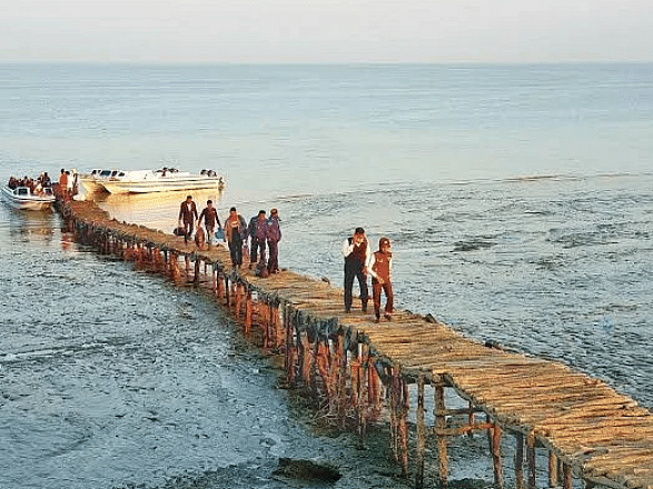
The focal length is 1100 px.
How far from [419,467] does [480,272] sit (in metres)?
20.7

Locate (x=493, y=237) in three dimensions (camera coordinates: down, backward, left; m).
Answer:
(-0.30, -46.05, -7.01)

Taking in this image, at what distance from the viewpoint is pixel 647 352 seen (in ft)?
90.8

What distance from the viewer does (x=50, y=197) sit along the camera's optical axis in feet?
187

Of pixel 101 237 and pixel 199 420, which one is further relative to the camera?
pixel 101 237

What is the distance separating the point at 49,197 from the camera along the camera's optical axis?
187 ft

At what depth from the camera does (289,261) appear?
41310mm

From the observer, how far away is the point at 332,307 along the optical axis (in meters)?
23.6

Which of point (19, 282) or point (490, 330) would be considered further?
point (19, 282)

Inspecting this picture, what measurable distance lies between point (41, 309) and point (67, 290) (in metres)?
3.03

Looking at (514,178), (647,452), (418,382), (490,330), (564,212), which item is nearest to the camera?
(647,452)

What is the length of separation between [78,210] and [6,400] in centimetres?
2761

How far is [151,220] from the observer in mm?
56044

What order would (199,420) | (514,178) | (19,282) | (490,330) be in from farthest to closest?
(514,178)
(19,282)
(490,330)
(199,420)

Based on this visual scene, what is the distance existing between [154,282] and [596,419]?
79.7 feet

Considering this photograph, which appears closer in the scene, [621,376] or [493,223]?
[621,376]

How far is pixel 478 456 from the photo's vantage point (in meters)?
20.1

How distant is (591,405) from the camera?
1595cm

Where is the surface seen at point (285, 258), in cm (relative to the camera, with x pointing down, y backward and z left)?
(53, -4212, 158)

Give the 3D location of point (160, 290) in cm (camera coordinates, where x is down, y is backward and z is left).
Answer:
(152, -3618, 547)

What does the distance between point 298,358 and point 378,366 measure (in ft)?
15.4

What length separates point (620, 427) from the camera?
15.0 metres

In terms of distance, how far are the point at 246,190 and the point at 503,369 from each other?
50081mm
